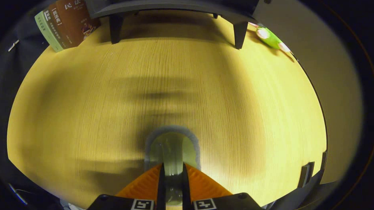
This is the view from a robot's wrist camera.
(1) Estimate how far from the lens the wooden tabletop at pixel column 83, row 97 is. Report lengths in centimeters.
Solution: About 16.9 centimeters
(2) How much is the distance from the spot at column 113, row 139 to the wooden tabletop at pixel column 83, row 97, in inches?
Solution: About 4.1 inches
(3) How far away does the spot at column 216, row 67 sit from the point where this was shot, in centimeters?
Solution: About 22.5 centimeters
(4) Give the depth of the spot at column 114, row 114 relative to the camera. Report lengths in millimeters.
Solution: About 165 millimeters
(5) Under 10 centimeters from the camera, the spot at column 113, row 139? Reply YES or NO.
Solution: NO
